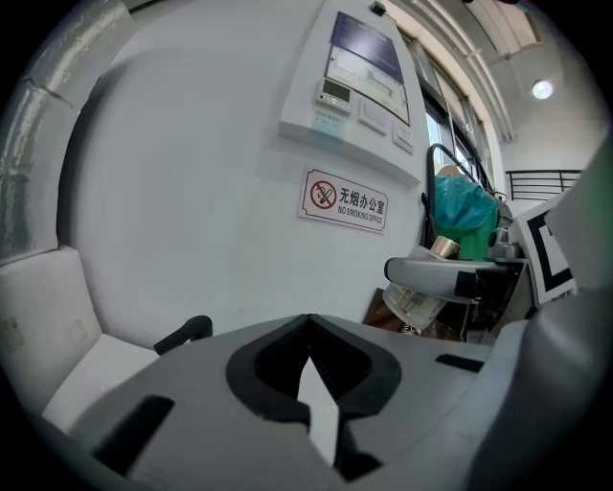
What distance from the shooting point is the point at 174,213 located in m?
0.23

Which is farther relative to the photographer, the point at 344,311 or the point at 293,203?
the point at 344,311

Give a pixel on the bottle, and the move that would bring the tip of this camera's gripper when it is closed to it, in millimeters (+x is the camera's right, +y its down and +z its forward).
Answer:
(420, 299), offset (97, -3, -1)

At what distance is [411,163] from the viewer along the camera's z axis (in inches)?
12.95

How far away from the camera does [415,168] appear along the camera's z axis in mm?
336

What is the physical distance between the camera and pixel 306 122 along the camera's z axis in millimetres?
240

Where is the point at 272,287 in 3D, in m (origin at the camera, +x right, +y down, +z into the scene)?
(-0.076, 0.095, 0.311)

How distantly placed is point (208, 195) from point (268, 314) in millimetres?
291

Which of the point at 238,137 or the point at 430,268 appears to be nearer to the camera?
the point at 430,268

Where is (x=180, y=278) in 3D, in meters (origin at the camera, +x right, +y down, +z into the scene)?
(-0.268, 0.072, 0.246)

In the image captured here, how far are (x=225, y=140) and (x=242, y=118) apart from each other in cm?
6.6

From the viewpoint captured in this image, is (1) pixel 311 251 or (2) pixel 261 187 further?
(1) pixel 311 251

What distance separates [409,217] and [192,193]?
0.58 metres

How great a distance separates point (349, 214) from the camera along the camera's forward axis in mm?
345

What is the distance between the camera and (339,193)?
1.084ft

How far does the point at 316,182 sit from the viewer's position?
0.31m

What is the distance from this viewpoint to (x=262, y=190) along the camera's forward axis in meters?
0.28

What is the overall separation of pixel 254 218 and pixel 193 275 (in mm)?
178
